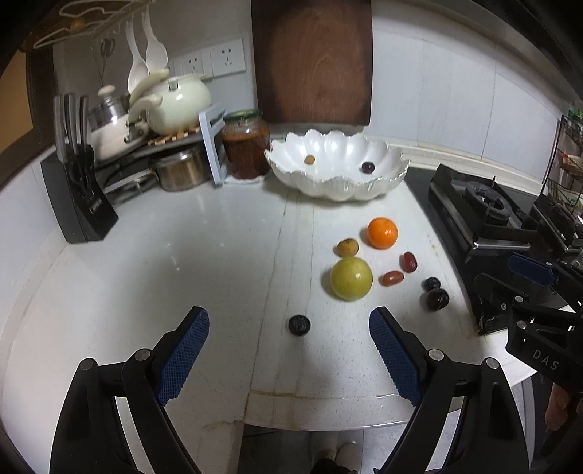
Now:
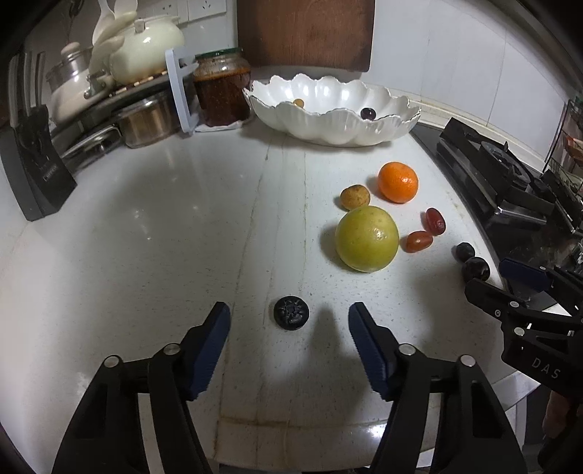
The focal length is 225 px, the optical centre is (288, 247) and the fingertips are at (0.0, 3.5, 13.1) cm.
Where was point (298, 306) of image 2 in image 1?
[303, 321]
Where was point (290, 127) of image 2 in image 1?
[302, 188]
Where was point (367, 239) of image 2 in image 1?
[348, 280]
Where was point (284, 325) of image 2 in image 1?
[295, 332]
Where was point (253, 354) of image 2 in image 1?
[274, 350]
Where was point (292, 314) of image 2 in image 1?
[299, 325]
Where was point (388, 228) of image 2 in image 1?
[363, 272]
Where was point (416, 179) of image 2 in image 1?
[396, 230]
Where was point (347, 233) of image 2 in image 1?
[336, 275]
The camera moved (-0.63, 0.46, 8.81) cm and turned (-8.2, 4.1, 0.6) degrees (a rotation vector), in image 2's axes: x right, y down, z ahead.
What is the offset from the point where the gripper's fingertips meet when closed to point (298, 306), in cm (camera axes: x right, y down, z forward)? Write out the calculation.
In image 1: (303, 321)
Lens distortion: too large to triangulate
Estimated depth: about 13.8 cm
Right of the camera = (x - centre x) * depth / focal length = (298 - 288) * 13.8 / 225 = 0.6 cm
Down from the camera = (y - centre y) * depth / focal length = (306 - 247) * 13.8 / 225 = 3.6 cm
Offset = (right, down, depth) - fingertips = (0.6, 3.6, 13.8) - (0.0, 3.5, 13.1) = (0.6, 0.1, 0.7) cm
If I closed now, would that point be between the fingertips? maybe
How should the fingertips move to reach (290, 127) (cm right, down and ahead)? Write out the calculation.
In image 1: (302, 188)
Lens distortion: too large to triangulate
Estimated depth: about 24.9 cm
Right of the camera: about 0.3 cm
Down from the camera: about -14.9 cm
Offset = (right, down, depth) - fingertips = (0.3, -14.9, 24.9) - (0.0, 3.5, 13.1) = (0.3, -18.4, 11.8) cm
If I closed now, would that point be between the fingertips? no
